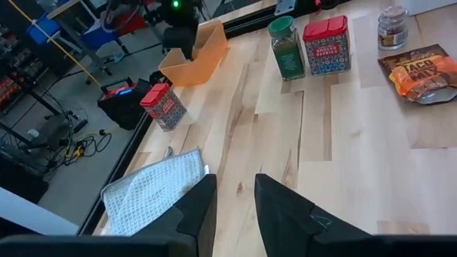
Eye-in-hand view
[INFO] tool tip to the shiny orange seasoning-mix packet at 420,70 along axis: 27.0 cm
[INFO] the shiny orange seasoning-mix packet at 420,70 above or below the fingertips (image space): above
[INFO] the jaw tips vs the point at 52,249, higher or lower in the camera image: higher
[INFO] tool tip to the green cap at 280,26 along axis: 36.1 cm
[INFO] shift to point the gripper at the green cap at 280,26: 10.1 cm right, 9.4 cm up
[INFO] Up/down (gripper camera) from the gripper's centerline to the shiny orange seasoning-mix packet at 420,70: up
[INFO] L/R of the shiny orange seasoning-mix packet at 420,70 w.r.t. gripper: right
